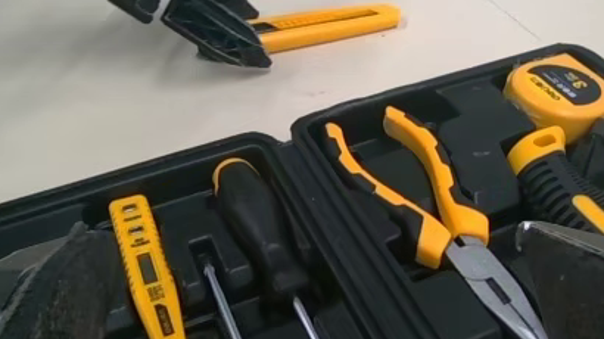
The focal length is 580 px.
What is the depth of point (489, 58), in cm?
37.0
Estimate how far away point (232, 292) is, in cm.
24.0
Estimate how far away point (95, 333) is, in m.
0.09
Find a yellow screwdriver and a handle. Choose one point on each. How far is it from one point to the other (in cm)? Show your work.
Yellow screwdriver: pixel (153, 289), depth ≈ 23.8 cm
Handle: pixel (425, 230), depth ≈ 24.3 cm
Gap in the image plane ≈ 11.5 cm
Depth gap = 24.3 - 23.8 = 0.5 cm
Straight-line distance = √(gap in the image plane² + depth gap²) = √(11.5² + 0.5²) = 11.5 cm
